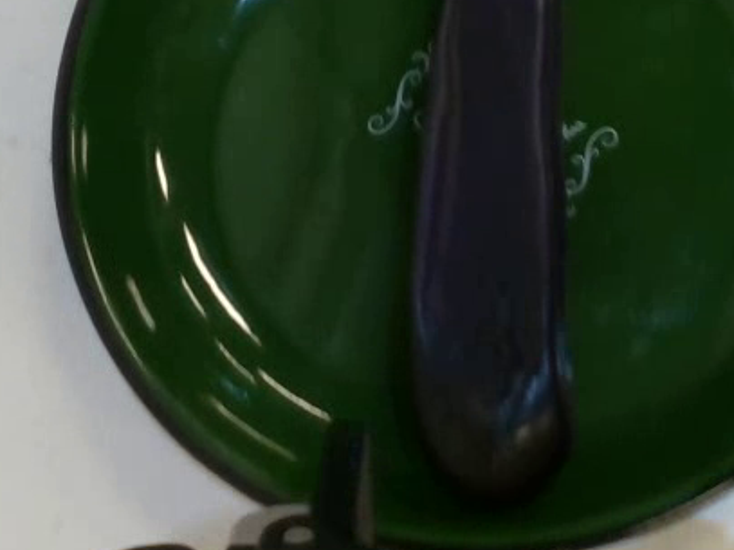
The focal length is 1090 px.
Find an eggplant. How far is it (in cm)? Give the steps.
Pixel: (493, 188)
Endpoints: (420, 163), (560, 164)
Size in the image = √((560 − 420)² + (164 − 163)²) = 140 px
Real size ≈ 3.5 cm
Depth = focal length × real size / size in the image = 1090 × 3.5 / 140 = 27.2 cm
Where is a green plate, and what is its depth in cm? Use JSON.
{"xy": [190, 100], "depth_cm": 31.7}
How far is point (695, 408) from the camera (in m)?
0.275
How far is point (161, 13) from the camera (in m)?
0.314
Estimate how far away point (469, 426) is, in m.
0.256
